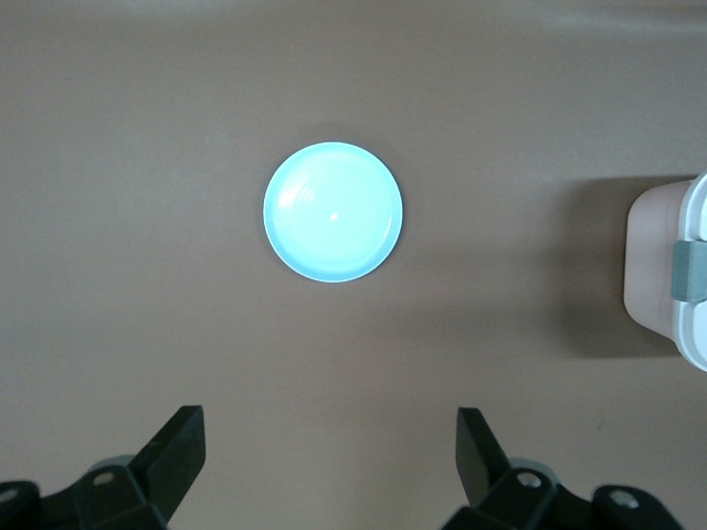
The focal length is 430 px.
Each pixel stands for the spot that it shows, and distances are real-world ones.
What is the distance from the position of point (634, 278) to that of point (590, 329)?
0.094 meters

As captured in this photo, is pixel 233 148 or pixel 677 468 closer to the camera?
pixel 233 148

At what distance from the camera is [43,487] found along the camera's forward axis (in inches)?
24.92

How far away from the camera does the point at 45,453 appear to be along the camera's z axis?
62.7cm

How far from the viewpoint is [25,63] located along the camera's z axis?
1.842 feet

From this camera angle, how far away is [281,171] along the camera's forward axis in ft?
1.864

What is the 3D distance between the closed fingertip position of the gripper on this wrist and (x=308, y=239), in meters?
0.440

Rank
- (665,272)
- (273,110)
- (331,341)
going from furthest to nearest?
(331,341)
(273,110)
(665,272)

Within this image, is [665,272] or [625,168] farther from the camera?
[625,168]

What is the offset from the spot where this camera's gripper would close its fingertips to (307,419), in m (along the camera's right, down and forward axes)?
(-0.062, 0.156, 0.460)

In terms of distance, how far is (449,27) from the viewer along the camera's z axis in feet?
1.842

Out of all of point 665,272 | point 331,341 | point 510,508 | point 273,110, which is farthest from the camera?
point 331,341

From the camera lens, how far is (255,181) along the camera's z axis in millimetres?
583

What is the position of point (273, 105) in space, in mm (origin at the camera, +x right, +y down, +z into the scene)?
(-112, -220, 571)

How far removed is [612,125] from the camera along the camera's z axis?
1.896 ft

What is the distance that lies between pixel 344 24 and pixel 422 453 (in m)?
0.610

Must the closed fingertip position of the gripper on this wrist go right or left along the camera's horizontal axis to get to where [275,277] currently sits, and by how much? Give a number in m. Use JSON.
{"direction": "left", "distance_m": 0.103}

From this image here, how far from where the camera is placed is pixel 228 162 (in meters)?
0.580

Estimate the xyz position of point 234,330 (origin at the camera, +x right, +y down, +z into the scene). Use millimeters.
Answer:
(-174, 87, 608)

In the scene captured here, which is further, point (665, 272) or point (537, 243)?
point (537, 243)

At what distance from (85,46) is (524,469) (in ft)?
2.280

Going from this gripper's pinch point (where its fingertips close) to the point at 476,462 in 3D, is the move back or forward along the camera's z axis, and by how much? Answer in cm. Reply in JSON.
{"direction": "back", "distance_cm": 3.9}

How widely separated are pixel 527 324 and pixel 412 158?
286 mm

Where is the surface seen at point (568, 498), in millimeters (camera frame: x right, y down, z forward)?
(53, 57, 106)

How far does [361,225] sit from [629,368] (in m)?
0.443

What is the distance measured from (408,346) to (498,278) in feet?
0.523

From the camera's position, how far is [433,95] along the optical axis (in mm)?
572
